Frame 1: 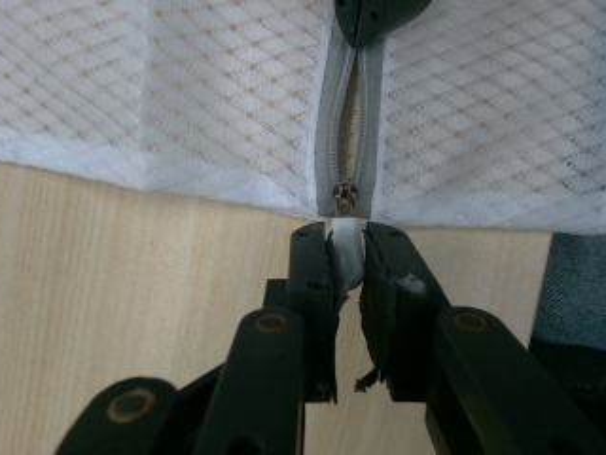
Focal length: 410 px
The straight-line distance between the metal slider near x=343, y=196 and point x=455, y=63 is 52 mm.
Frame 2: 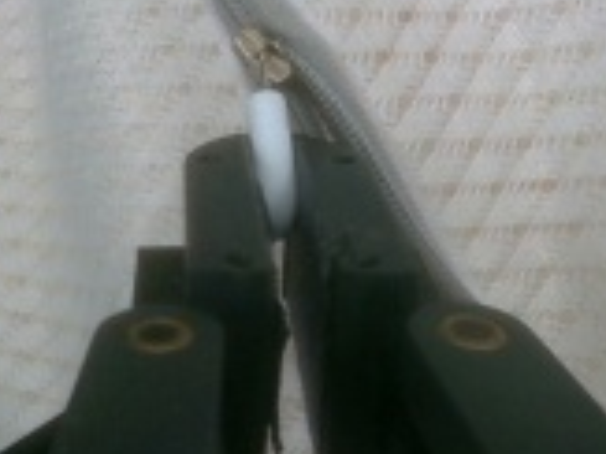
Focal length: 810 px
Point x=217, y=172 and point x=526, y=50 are 74 mm apart.
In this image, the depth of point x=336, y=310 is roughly 76 mm.
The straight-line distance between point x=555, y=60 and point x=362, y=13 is 34 mm.
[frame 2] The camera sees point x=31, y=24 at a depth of 158 mm.
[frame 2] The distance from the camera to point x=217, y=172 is 94 mm.
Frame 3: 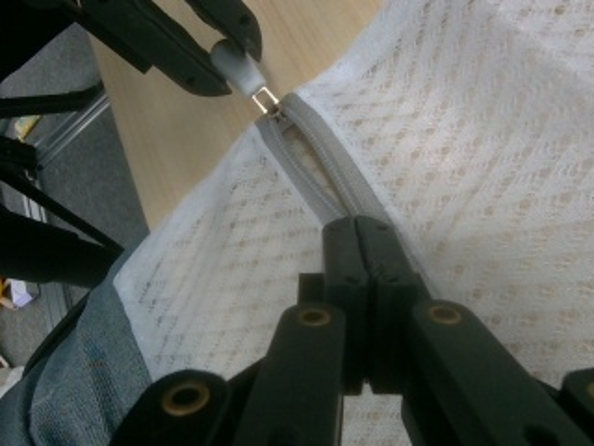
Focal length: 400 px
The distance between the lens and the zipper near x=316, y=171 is 122 mm.
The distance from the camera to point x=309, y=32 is 137 mm.
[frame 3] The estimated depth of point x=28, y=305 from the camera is 1205 mm.
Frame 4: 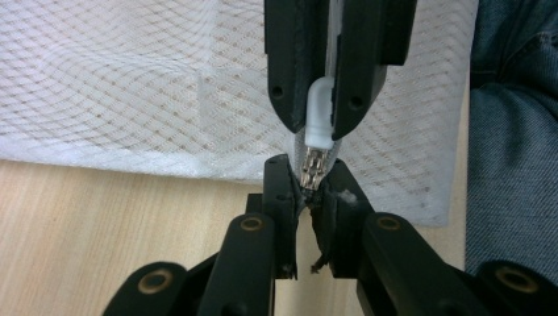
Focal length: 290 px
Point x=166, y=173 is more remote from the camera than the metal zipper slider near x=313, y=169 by 57 mm.
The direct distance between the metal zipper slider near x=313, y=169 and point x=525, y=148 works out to 169 mm.
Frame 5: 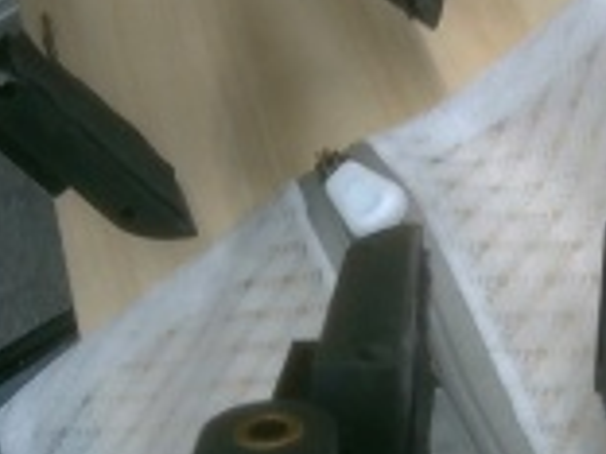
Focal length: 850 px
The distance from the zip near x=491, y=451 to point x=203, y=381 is 57 mm.
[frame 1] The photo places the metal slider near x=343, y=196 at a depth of 125 mm.
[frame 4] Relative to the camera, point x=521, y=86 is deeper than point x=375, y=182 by 89 mm.
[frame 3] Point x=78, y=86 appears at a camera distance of 1288 mm.
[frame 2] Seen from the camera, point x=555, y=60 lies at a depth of 143 mm.
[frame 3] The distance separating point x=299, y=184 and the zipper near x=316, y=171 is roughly 6 mm.
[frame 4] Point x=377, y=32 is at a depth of 64 mm.
